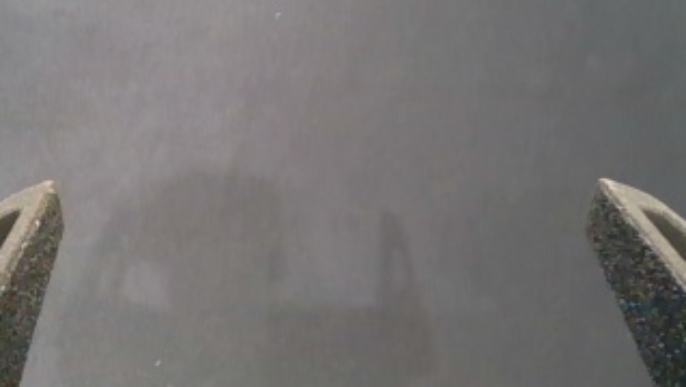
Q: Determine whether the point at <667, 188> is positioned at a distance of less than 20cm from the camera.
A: no
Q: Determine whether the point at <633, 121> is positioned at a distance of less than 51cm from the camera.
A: yes
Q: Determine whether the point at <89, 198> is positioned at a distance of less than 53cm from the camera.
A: yes
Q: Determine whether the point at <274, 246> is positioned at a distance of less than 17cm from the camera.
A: no
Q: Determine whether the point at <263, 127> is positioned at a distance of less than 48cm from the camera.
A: yes
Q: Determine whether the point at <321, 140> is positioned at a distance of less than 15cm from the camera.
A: no
